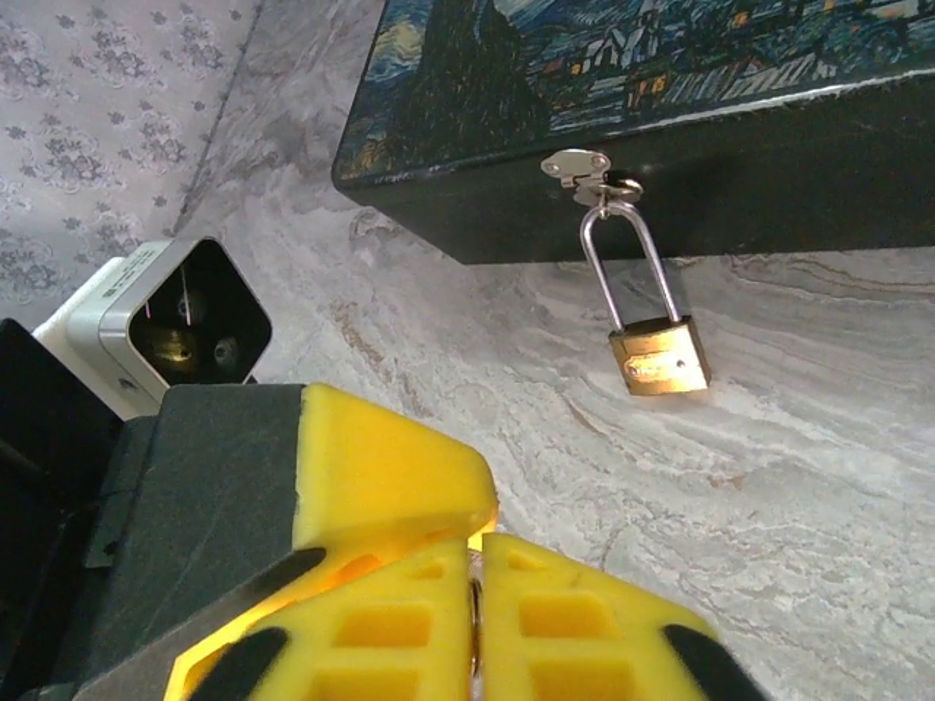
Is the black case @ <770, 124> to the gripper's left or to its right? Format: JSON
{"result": "right"}
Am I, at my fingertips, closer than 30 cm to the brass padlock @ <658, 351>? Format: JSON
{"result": true}
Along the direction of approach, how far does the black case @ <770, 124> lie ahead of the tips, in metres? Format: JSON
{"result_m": 0.077}
